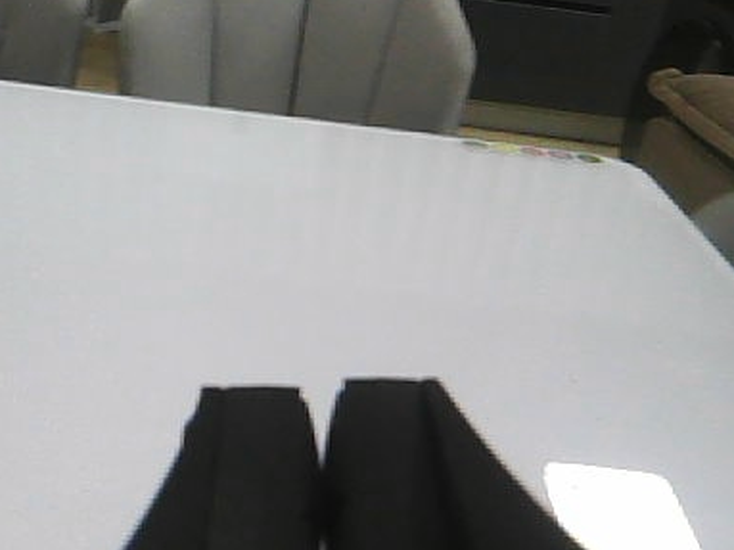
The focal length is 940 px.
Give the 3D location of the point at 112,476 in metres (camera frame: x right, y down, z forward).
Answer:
(-0.111, 0.087, 0.412)

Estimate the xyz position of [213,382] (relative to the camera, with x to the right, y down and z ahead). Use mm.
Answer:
(-80, 56, 493)

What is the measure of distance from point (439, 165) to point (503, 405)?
0.360 meters

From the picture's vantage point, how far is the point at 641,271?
70.3 centimetres

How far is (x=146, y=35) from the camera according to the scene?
1.198 m

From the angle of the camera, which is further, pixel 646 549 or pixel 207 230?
pixel 207 230

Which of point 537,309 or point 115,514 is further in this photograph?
point 537,309

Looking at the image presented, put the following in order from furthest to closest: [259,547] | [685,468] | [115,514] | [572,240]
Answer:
1. [572,240]
2. [685,468]
3. [115,514]
4. [259,547]

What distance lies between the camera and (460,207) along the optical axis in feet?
2.495

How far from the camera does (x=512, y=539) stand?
0.276 ft

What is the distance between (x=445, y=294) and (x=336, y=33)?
0.767m

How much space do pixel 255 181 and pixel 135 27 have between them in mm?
550

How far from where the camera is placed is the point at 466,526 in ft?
0.284

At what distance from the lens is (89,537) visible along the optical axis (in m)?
0.378

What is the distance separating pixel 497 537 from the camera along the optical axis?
8.5 centimetres

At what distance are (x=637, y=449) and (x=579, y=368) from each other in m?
0.072

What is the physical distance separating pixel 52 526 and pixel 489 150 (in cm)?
61.2

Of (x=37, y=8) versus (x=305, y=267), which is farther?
(x=37, y=8)

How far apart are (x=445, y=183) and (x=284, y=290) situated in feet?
0.856

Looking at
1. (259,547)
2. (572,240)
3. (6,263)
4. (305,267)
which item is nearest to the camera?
(259,547)

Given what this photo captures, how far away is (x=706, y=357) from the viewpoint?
0.605 metres

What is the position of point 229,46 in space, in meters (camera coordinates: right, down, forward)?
(-0.192, -0.318, 1.290)

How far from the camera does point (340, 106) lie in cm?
131.8
